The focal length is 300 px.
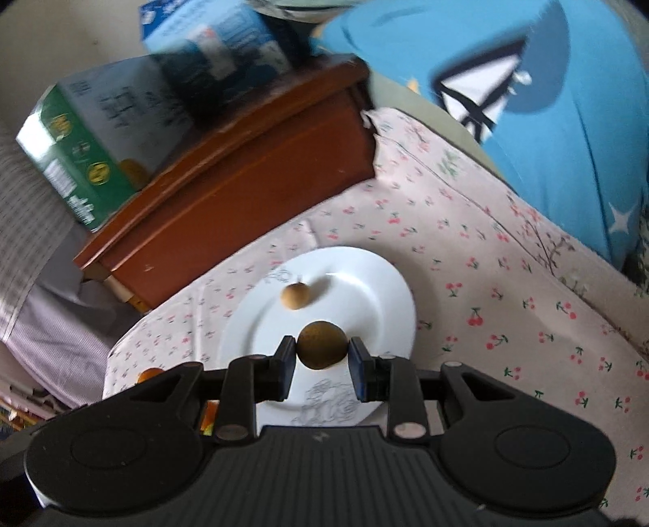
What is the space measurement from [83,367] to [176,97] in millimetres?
632

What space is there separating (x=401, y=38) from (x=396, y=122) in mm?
110

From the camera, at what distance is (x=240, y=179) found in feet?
1.176

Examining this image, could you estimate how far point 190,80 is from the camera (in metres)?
0.455

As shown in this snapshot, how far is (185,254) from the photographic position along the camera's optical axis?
16.06 inches

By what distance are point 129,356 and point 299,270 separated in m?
0.332

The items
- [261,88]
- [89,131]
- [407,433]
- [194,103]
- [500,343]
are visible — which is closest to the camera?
[407,433]

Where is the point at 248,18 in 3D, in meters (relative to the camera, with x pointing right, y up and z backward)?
(-0.118, 0.416, -0.352)

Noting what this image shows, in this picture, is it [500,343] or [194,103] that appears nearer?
[500,343]

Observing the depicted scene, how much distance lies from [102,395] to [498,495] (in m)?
0.820

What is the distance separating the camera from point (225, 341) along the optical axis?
312mm

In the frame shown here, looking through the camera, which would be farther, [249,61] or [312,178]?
[249,61]

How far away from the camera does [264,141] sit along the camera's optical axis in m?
0.333

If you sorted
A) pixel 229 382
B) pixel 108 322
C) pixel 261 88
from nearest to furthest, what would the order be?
1. pixel 229 382
2. pixel 261 88
3. pixel 108 322

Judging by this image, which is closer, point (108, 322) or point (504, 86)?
point (504, 86)

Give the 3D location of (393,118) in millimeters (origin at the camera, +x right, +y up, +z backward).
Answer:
(78, 163, -285)

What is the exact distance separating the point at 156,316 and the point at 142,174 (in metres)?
0.230

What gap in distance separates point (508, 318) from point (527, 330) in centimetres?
1.9

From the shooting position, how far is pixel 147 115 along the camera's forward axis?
0.373 meters

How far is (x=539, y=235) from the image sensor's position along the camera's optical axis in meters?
0.155

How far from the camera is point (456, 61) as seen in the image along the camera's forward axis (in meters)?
0.141

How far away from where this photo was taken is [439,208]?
0.960 ft

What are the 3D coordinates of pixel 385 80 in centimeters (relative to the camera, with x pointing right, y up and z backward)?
(6.8, 20.0, -26.3)
